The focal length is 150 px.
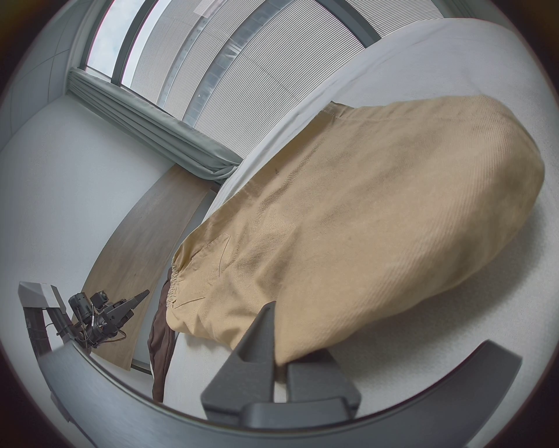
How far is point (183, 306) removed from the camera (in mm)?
189

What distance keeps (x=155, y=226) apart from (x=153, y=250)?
169 mm

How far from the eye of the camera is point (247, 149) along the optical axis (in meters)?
1.144

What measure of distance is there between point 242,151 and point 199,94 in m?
0.576

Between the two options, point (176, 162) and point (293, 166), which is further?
point (176, 162)

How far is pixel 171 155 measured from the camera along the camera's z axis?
1.013 m

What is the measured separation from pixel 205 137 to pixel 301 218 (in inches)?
50.30

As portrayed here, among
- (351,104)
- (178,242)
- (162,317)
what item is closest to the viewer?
(351,104)

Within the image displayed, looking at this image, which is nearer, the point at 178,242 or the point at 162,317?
the point at 162,317

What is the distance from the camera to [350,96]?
195 mm

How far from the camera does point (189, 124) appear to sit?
39.15 inches

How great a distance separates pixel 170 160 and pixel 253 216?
4.578 feet

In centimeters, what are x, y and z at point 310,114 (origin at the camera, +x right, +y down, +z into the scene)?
(7.9, -27.1, 31.8)

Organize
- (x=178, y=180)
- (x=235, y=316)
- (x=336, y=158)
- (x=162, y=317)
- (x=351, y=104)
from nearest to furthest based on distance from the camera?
(x=235, y=316)
(x=336, y=158)
(x=351, y=104)
(x=162, y=317)
(x=178, y=180)

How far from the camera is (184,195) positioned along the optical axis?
1.040m

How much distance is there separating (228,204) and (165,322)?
36.7 centimetres

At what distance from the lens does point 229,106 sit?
35.15 inches

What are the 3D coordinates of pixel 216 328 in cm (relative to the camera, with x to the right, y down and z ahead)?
(-5.3, 8.9, 10.7)

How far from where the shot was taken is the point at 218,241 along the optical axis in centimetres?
25.3

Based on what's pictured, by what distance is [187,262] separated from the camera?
29.6 centimetres

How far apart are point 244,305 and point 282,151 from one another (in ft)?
0.644

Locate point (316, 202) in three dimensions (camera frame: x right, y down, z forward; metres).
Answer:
(0.030, -0.018, 0.120)

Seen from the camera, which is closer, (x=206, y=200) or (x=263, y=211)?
(x=263, y=211)
